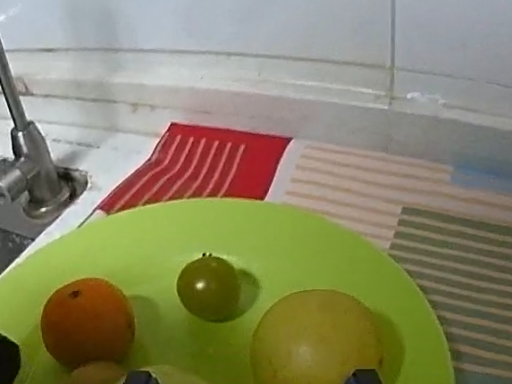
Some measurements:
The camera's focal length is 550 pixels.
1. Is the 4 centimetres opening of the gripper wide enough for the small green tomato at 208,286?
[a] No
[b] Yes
[b] Yes
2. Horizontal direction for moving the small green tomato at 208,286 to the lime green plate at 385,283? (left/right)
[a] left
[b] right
[b] right
